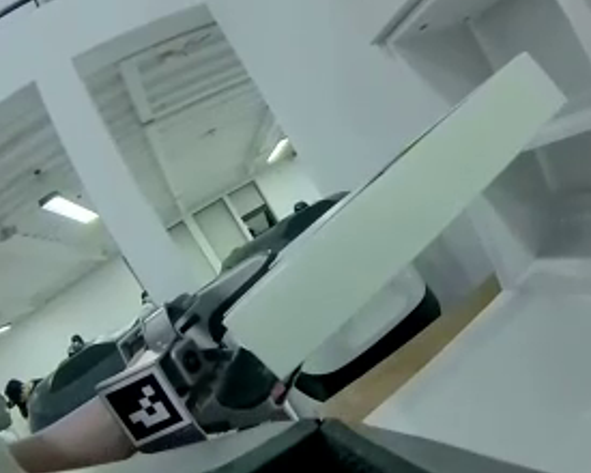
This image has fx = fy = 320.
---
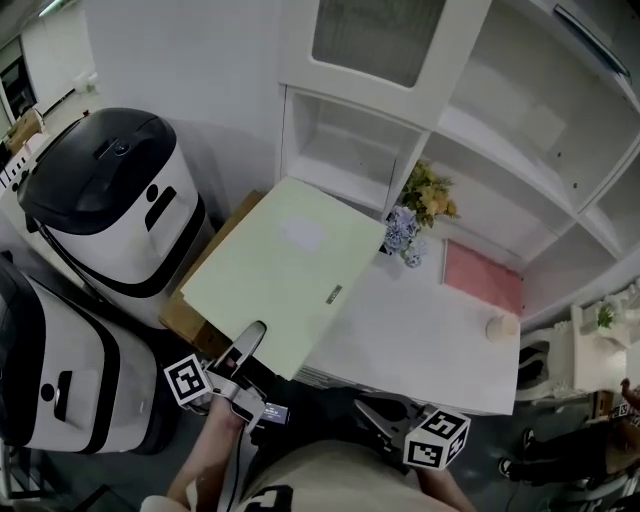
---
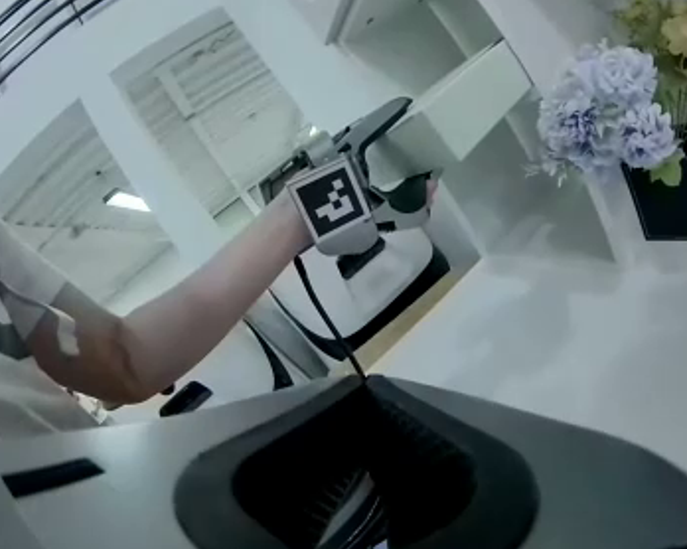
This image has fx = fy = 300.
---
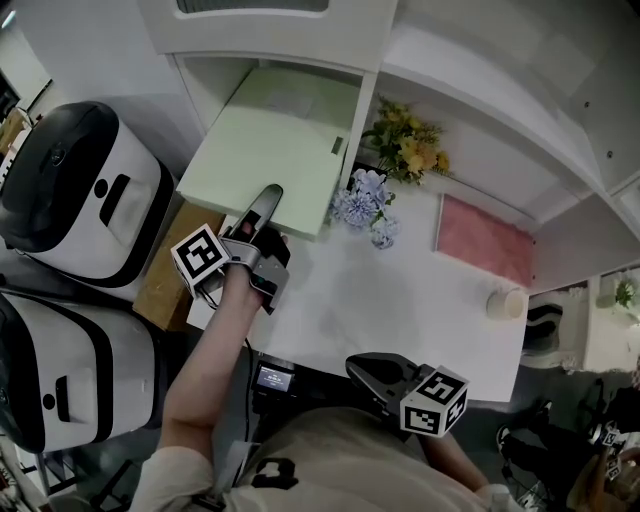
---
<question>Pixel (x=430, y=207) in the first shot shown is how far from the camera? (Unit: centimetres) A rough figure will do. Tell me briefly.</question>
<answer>About 22 cm.</answer>
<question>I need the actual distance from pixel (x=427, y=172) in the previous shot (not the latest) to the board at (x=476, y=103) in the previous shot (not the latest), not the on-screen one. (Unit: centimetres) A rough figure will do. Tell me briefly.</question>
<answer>About 8 cm.</answer>
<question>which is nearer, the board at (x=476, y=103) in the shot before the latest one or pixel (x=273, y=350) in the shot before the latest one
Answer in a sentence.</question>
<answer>The board at (x=476, y=103) in the shot before the latest one is the nearer one.</answer>
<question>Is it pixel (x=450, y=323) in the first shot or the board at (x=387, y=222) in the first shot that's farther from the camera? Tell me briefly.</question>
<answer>Pixel (x=450, y=323) in the first shot, I'd say.</answer>
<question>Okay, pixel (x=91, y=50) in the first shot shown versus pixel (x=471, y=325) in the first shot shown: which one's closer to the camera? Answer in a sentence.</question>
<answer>It looks like pixel (x=471, y=325) in the first shot shown is nearer.</answer>
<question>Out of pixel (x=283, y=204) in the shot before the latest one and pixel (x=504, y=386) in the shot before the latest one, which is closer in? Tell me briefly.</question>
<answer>Pixel (x=283, y=204) in the shot before the latest one.</answer>
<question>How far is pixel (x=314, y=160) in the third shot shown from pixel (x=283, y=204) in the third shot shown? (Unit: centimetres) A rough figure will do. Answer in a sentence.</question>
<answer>It's about 5 cm.</answer>
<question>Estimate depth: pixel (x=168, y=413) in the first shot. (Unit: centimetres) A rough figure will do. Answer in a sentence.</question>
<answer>I'd estimate 20 cm.</answer>
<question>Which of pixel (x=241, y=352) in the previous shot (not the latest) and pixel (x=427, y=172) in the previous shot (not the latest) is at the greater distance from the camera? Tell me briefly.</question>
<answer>Pixel (x=241, y=352) in the previous shot (not the latest), by depth.</answer>
